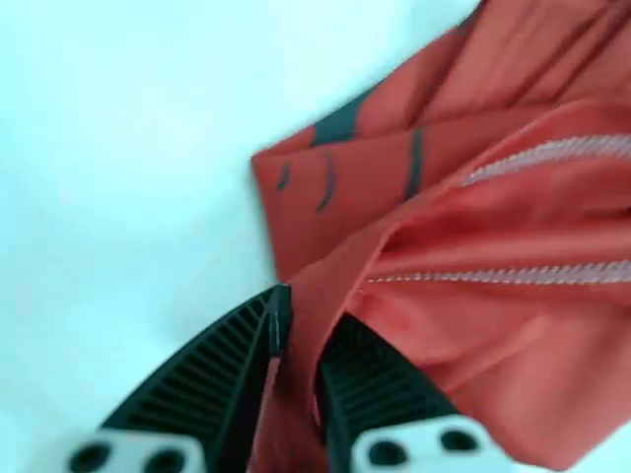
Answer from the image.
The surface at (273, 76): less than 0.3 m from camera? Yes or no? yes
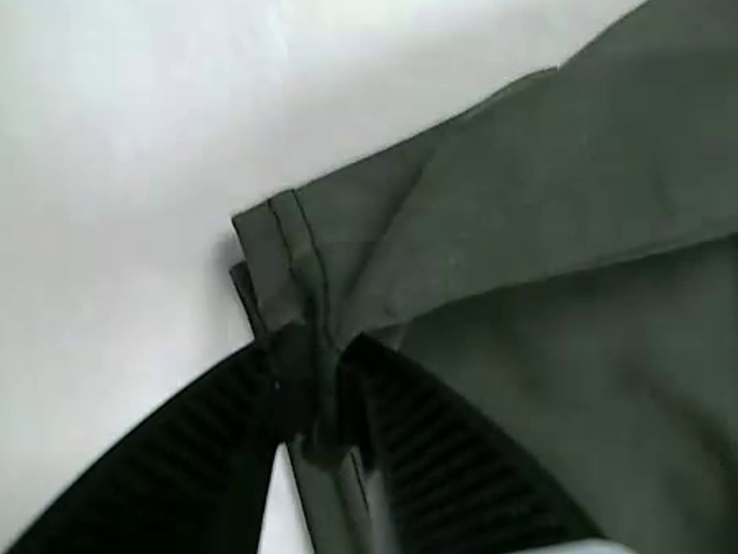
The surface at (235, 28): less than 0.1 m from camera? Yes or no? no
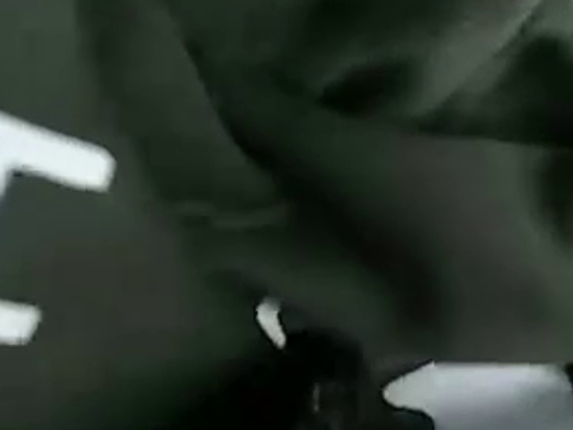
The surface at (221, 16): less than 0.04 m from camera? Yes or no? no
